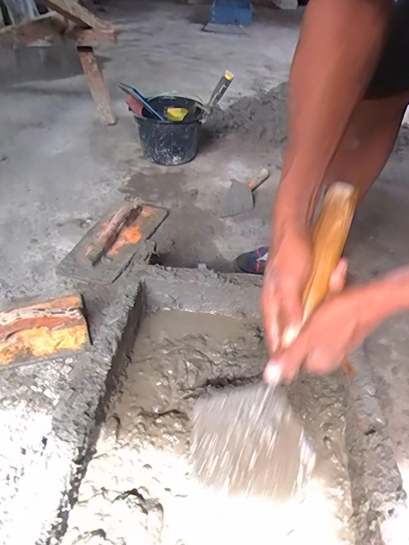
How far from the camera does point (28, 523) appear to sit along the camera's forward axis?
15.39 inches

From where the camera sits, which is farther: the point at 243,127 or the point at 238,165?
the point at 243,127

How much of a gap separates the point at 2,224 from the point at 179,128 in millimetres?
613

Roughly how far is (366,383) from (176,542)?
13.33 inches

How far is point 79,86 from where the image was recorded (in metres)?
1.815

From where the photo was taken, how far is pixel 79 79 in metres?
1.891

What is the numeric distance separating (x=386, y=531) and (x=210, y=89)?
90.08 inches

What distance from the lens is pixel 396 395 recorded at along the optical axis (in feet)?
2.092

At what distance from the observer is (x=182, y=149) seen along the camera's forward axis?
122.8 centimetres

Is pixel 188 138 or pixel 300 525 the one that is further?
pixel 188 138

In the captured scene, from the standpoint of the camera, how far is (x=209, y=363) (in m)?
0.635

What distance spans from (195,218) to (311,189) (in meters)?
0.687

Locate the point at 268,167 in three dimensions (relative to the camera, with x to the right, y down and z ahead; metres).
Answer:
(0.231, -0.379, 1.280)

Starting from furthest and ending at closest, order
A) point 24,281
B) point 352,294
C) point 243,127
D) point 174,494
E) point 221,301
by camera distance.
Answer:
1. point 243,127
2. point 24,281
3. point 221,301
4. point 174,494
5. point 352,294

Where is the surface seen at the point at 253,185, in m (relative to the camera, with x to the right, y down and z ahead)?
(0.163, -0.288, 1.174)

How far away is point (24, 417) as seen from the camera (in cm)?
58.7

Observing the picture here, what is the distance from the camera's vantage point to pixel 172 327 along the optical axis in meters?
0.701

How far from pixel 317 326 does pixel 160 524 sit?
309 mm

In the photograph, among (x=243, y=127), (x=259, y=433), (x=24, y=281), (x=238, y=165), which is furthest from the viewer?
(x=243, y=127)

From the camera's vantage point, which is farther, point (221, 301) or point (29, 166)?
point (29, 166)

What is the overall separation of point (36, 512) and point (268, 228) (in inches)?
31.60

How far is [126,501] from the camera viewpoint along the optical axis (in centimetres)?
43.0

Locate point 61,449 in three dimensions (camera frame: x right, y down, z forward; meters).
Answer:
(-0.175, 0.217, 0.433)
